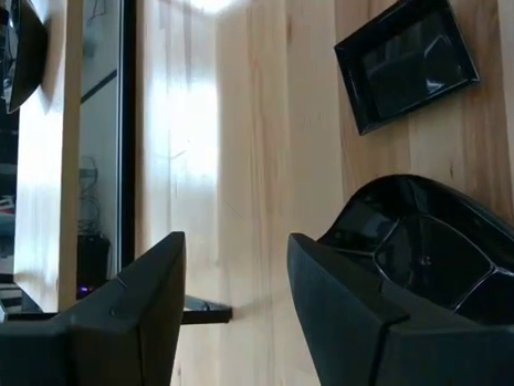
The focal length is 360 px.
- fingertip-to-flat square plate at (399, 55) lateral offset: right: 10 centimeters
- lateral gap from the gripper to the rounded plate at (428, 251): right: 11 centimeters
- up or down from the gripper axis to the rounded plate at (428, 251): down
